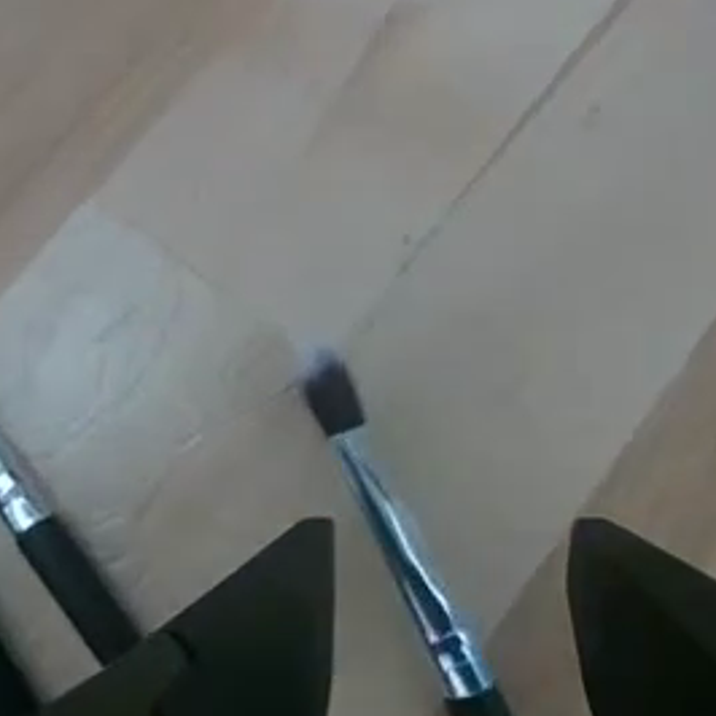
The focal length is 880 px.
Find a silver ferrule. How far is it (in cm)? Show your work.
Position in the image: (448, 639)
Opposite edges: (351, 432), (473, 693)
Span in pixels = sqrt((473 - 351)^2 + (693 - 432)^2) = 288 px
True span: about 4.1 cm
Distance from the camera = focal length * true span / span in pixels = 880 * 4.1 / 288 = 12.5 cm
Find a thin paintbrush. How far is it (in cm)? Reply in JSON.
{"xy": [477, 706], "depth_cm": 12.4}
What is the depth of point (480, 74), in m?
0.14
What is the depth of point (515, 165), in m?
0.14
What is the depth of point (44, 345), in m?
0.13
